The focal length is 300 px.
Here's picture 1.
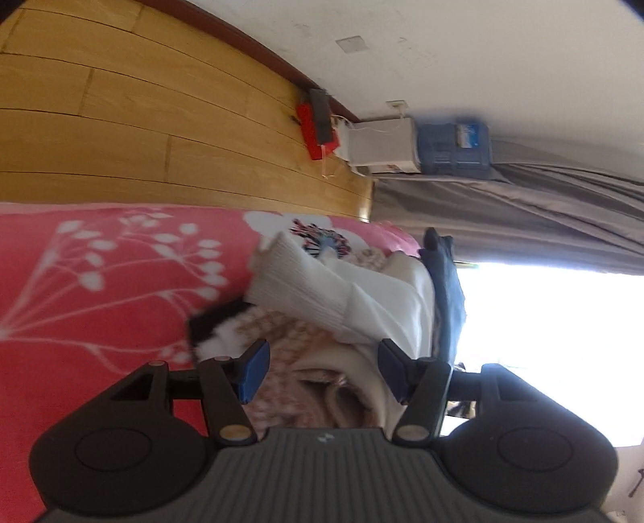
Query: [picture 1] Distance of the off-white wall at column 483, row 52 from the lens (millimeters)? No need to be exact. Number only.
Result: 688
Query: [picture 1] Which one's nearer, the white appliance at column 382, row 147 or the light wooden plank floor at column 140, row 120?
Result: light wooden plank floor
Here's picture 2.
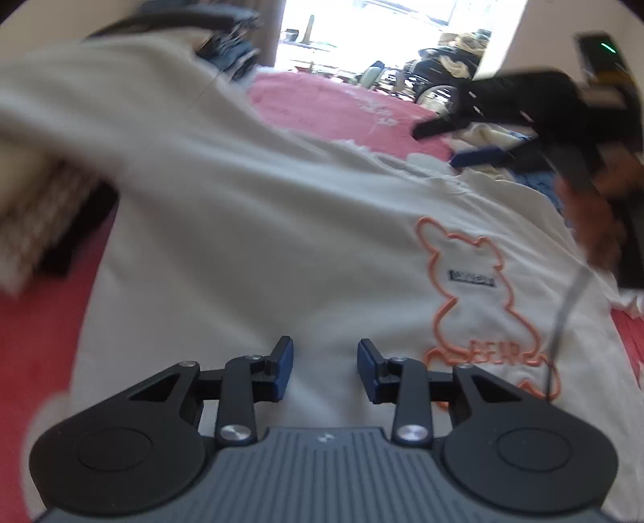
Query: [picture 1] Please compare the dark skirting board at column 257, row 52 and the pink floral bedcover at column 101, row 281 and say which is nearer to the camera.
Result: pink floral bedcover
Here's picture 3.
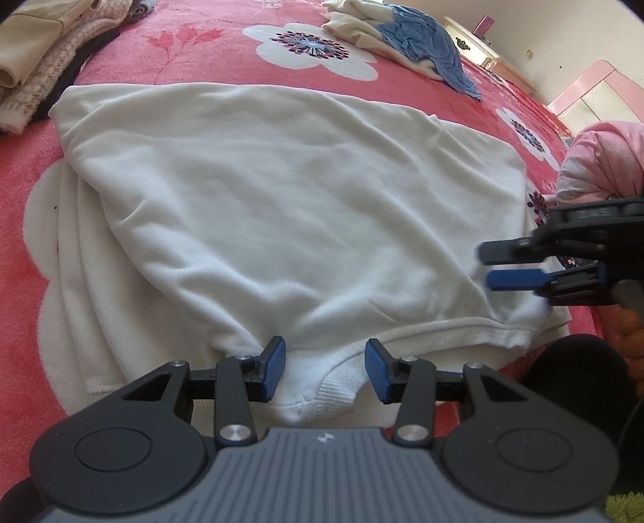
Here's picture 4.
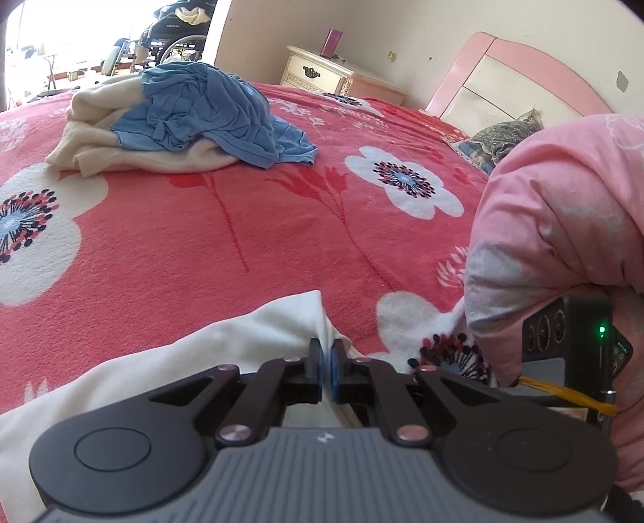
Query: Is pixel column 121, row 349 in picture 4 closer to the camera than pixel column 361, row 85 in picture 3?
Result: Yes.
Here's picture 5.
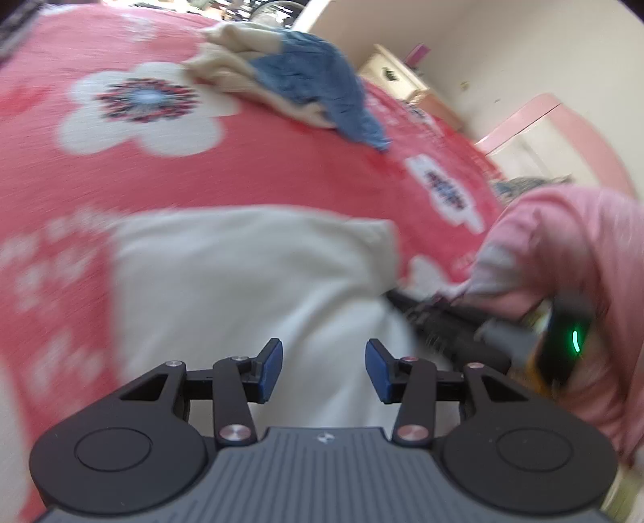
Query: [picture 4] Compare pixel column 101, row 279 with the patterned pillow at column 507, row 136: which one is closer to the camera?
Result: pixel column 101, row 279
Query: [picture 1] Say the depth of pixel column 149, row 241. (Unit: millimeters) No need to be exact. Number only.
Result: 197
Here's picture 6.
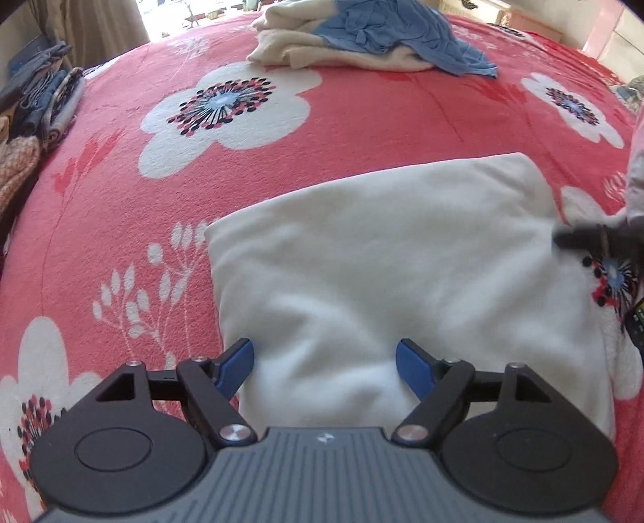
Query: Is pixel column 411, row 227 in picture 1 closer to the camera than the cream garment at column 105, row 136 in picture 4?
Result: No.
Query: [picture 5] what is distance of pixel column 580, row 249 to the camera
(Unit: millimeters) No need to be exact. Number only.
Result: 242
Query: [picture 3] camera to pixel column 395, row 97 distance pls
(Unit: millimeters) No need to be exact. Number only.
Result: 368
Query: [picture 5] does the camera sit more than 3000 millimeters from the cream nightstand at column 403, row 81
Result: No.
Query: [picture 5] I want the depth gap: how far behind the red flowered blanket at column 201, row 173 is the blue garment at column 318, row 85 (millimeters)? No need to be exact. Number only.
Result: 166
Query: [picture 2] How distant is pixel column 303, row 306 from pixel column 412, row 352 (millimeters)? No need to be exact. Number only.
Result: 65
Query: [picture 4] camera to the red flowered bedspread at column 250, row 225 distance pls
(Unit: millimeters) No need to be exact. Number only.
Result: 295
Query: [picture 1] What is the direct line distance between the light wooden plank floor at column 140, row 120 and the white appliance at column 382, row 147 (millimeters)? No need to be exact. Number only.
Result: 1138
